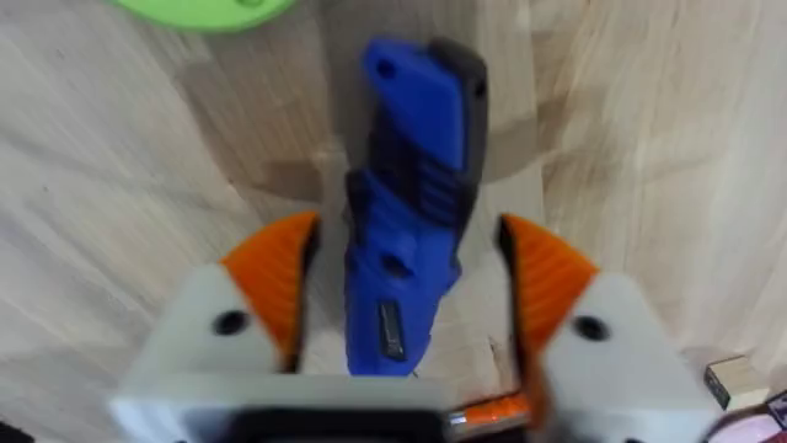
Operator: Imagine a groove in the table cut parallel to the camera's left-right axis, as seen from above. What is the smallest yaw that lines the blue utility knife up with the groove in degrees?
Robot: ~83 deg.
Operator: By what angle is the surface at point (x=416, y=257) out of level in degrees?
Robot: ~15 deg.
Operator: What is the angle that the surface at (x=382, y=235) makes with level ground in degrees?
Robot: ~39 deg.
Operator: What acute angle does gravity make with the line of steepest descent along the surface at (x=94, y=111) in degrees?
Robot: ~90 deg.
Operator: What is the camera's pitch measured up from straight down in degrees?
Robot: ~42 deg.
